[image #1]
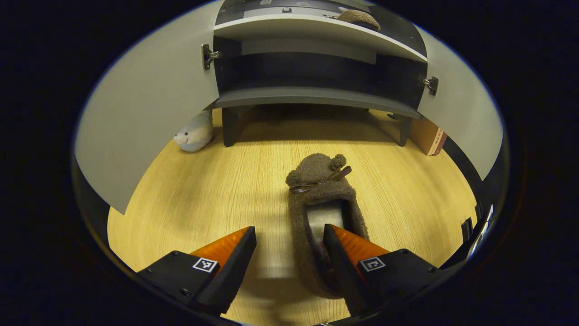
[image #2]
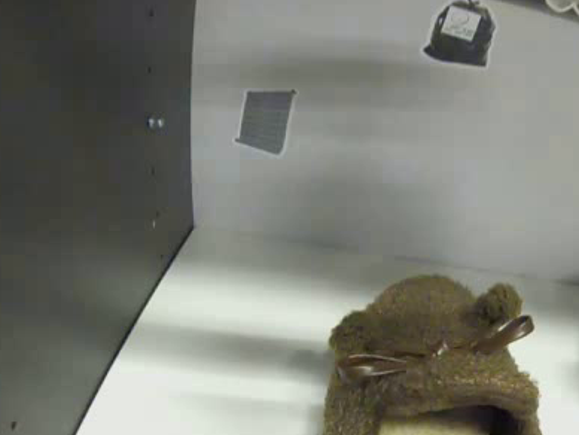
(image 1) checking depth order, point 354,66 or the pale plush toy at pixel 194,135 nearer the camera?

The pale plush toy at pixel 194,135

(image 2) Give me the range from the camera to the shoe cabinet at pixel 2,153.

0.134m

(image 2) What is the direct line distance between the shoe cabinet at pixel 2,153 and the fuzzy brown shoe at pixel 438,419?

0.187m

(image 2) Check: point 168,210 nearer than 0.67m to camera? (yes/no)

Yes

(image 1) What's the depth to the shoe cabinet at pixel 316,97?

0.241m

